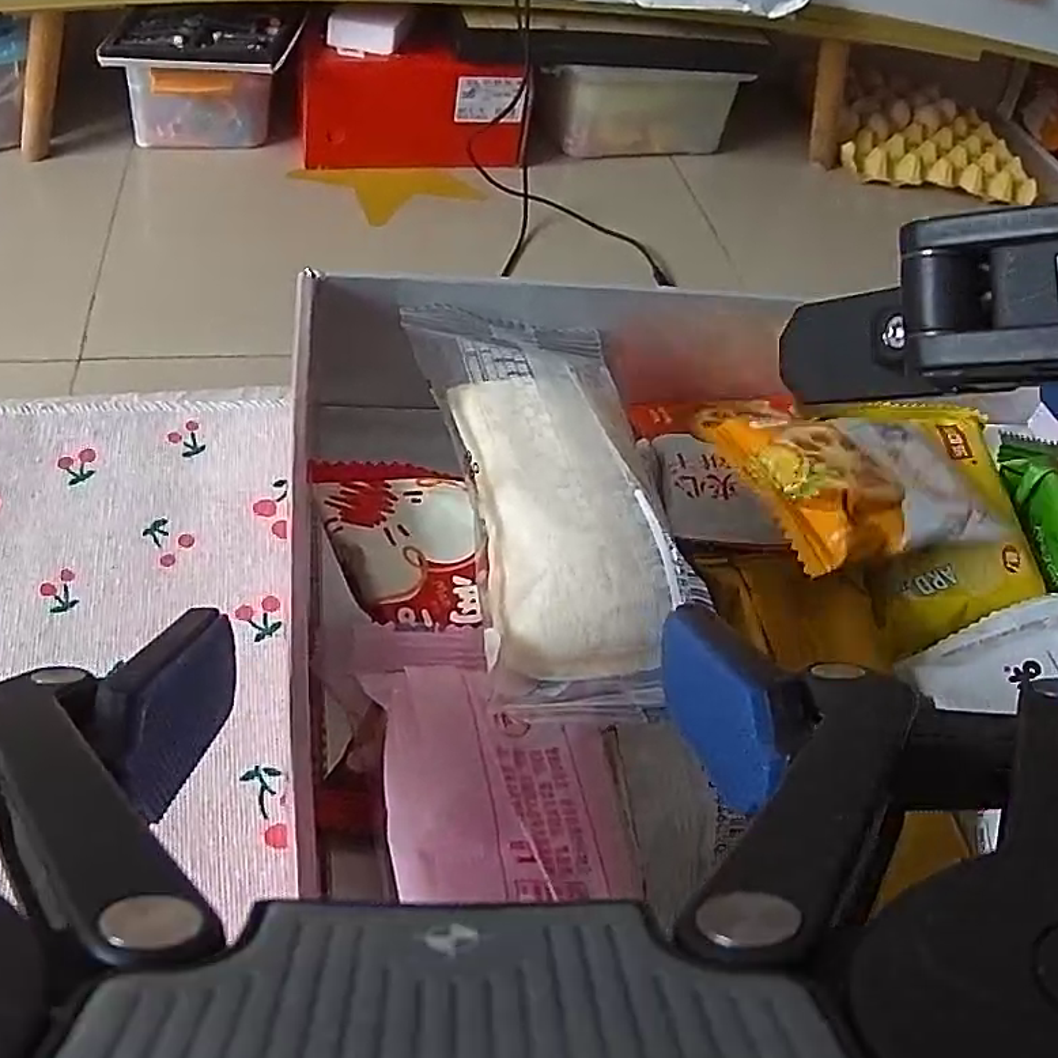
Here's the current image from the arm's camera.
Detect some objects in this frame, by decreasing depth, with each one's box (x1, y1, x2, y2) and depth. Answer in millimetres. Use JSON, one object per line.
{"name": "red cardboard box", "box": [301, 27, 533, 170], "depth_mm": 960}
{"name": "yellow snack packet", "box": [864, 405, 1047, 664], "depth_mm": 218}
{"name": "red snack packet", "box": [310, 462, 483, 631], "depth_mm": 206}
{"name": "yellow snack packet", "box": [691, 549, 970, 907], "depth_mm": 202}
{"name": "pink snack packet", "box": [383, 666, 642, 903], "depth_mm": 141}

